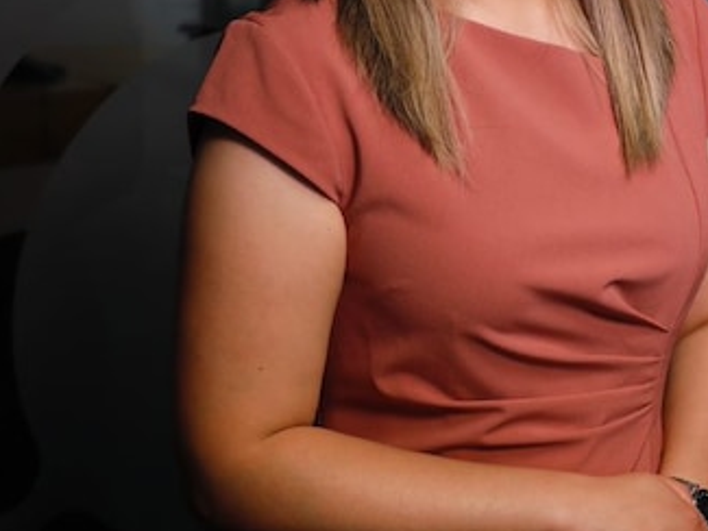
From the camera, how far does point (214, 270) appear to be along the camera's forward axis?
4.47 feet

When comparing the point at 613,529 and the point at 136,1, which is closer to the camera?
the point at 613,529

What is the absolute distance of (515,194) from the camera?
1.40 m

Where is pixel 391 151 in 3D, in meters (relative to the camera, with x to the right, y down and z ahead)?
(0.03, -0.09, 1.37)

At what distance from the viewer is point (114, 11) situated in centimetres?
188

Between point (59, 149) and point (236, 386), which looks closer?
point (236, 386)

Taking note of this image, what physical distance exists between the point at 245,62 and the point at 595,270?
1.08 feet

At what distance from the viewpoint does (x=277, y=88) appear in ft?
4.43

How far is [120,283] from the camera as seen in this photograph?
77.8 inches

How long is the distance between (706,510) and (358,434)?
1.02ft

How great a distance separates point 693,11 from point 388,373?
454mm

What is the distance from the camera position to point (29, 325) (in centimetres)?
193

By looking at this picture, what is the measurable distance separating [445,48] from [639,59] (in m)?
0.18

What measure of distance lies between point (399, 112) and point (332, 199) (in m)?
0.09

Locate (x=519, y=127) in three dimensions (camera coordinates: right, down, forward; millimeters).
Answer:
(135, -112, 1419)

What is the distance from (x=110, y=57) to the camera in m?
1.90

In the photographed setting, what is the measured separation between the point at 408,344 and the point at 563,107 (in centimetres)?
23

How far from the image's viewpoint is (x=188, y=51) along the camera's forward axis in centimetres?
194

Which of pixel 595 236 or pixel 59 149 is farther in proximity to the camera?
pixel 59 149

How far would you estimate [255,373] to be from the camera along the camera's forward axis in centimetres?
138

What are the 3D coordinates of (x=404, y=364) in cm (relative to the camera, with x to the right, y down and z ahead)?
(4, 8, 145)
